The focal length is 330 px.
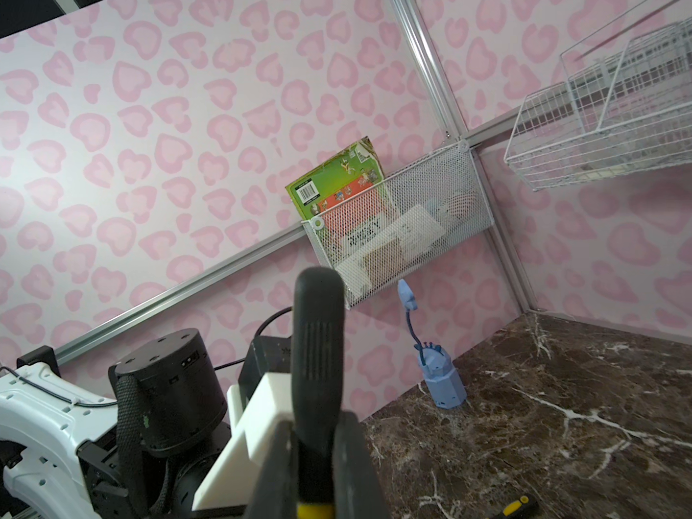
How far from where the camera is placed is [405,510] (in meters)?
0.48

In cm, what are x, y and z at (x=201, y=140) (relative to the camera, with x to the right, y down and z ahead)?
(-29.8, -22.8, 63.4)

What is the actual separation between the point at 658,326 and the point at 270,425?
2.385 ft

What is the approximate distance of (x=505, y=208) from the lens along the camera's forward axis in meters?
0.79

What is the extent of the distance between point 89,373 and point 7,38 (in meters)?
0.61

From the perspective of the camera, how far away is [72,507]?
31.2cm

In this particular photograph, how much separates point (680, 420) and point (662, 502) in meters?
0.12

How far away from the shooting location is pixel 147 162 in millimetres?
605

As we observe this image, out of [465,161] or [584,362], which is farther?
[465,161]

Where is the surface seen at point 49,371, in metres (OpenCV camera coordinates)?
(-0.320, 0.113, 0.317)

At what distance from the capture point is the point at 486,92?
2.246 ft

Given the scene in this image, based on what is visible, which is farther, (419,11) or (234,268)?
(419,11)

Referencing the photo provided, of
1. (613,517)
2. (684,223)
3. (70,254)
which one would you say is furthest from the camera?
(70,254)

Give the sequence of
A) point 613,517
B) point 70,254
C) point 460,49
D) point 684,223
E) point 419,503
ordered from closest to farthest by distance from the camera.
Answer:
point 613,517 < point 419,503 < point 684,223 < point 70,254 < point 460,49

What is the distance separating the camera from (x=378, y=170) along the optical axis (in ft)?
2.17

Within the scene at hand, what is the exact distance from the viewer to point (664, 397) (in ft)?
1.59

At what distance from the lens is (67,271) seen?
567 mm

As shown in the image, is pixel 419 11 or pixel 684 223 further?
pixel 419 11

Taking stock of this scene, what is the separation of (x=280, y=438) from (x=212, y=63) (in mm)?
742

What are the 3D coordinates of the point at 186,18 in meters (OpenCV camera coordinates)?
(-0.324, -0.455, 0.617)

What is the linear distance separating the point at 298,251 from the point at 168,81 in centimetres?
41.7

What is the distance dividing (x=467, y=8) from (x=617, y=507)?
0.73 meters

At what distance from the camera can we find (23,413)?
0.895ft
